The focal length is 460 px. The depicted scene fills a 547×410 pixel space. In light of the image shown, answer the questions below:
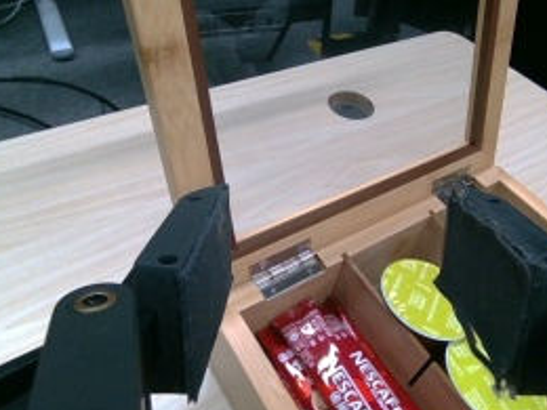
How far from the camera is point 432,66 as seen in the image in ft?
0.863

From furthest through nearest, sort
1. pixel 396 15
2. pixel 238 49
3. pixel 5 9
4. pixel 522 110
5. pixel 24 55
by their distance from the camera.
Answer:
pixel 5 9, pixel 24 55, pixel 522 110, pixel 396 15, pixel 238 49

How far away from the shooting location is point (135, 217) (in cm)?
35.4

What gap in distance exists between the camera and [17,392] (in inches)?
2.54

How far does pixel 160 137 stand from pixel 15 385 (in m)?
0.137

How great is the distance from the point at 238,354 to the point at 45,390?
0.543 feet

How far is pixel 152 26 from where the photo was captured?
16.7 centimetres

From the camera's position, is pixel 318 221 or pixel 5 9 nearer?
pixel 318 221

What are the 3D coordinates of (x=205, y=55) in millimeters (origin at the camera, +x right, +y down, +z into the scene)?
(-27, -60, 184)

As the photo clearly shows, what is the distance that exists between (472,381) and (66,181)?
1.050ft

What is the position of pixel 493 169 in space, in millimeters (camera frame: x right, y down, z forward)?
(157, -25, 316)

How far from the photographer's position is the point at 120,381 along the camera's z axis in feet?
0.175

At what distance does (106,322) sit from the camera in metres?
0.064

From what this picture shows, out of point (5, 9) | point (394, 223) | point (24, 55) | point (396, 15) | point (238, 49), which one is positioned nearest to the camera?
point (238, 49)

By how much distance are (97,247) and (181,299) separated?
28.2cm

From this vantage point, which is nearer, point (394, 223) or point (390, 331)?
point (390, 331)

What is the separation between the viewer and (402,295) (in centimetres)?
23.7

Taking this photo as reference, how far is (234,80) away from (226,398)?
181mm

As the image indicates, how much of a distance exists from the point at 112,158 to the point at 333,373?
0.868 ft

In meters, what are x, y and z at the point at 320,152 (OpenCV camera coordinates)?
(0.025, -0.028, 0.239)

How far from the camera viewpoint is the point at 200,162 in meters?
0.198

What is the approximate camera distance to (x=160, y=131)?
0.188m

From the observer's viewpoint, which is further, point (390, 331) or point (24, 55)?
point (24, 55)
